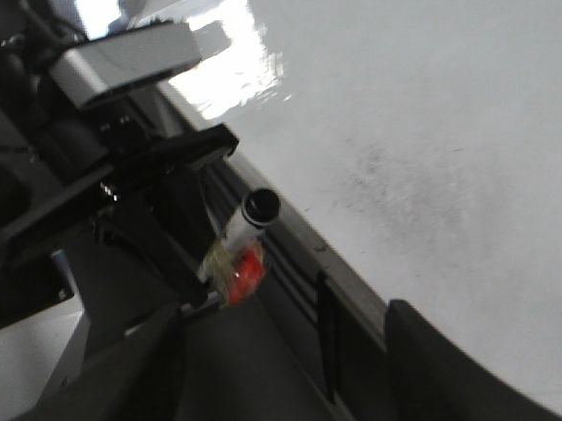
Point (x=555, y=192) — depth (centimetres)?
26.8 cm
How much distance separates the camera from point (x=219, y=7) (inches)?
23.8 in
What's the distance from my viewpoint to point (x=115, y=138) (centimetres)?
26.0 cm
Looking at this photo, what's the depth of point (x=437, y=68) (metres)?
0.338 m
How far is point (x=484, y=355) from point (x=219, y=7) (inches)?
20.1 in
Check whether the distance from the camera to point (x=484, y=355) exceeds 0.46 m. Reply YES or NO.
NO
